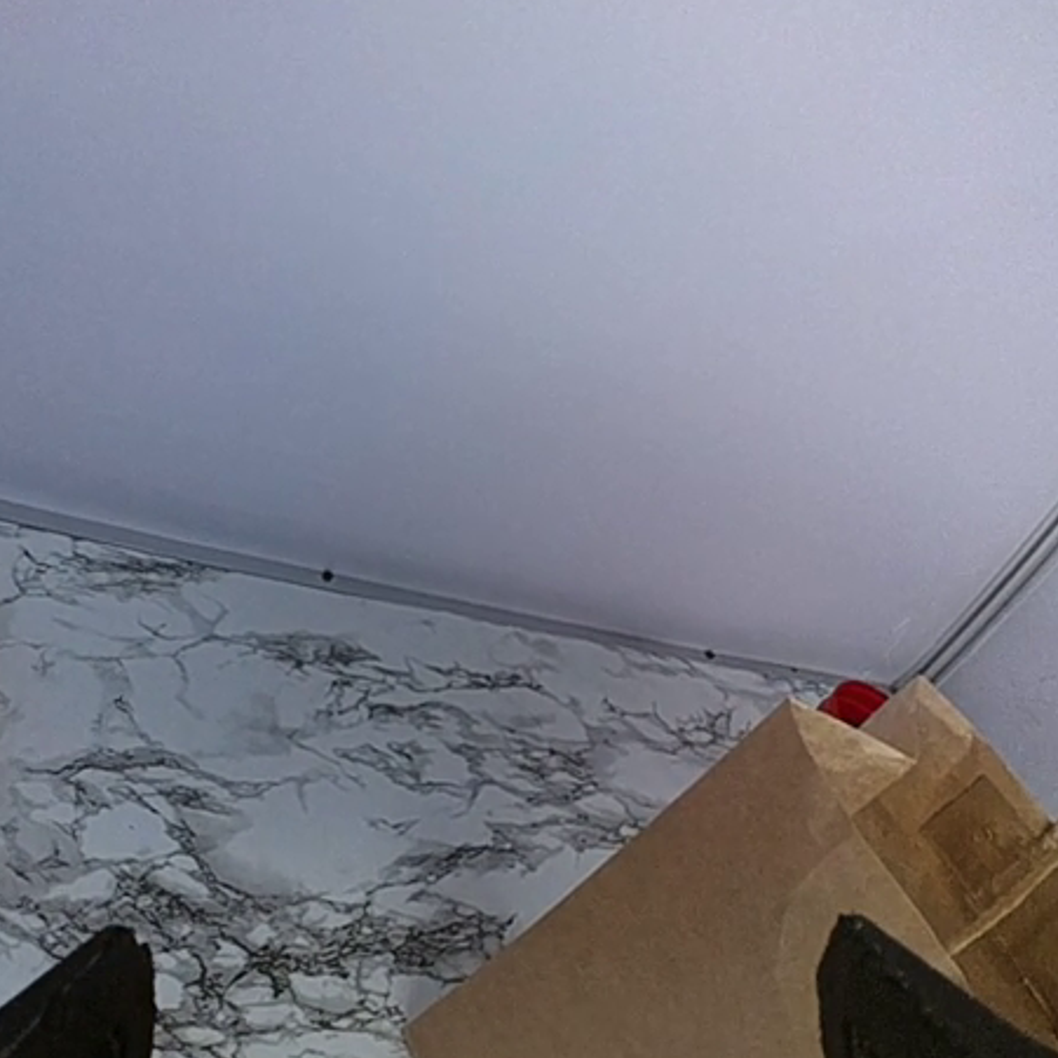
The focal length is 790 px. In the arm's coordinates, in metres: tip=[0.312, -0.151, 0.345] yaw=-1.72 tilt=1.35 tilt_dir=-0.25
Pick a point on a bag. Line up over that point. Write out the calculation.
Bag: pixel (658, 993)
Where the gripper would land: below the picture
Gap right in the picture ≈ 0.127 m
Gap up in the picture ≈ 0.061 m
Picture right, in the arm's axes = (cos(yaw), sin(yaw)) = (cos(-1.72), sin(-1.72)) = (-0.149, -0.989)
Picture up, in the arm's axes = (-sin(yaw), cos(yaw)) = (0.989, -0.149)
Move = gap right × picture right + gap up × picture up = 0.127 × (-0.149, -0.989) + 0.061 × (0.989, -0.149) = (0.041, -0.135) m
New position = tip + move = (0.312, -0.151) + (0.041, -0.135) = (0.353, -0.286) m
Length of the move = √(0.041² + (-0.135)²) = 0.141 m
Lined up before the move (within 0.02 m)? 0.141 ≥ 0.02, so no
